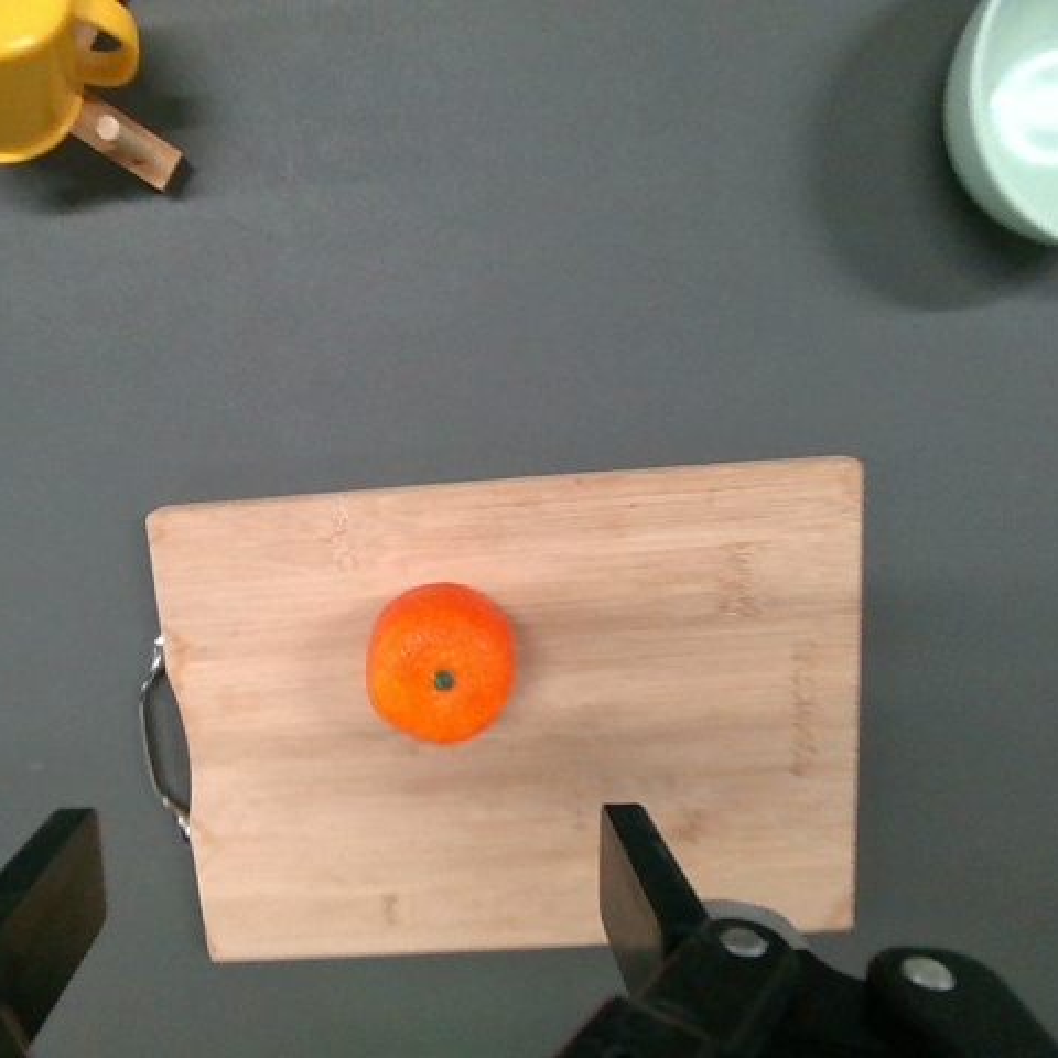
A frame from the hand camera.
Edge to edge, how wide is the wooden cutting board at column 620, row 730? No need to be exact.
Best guess: 324 mm.

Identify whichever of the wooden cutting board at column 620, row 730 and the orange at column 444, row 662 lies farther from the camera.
I'd go with the wooden cutting board.

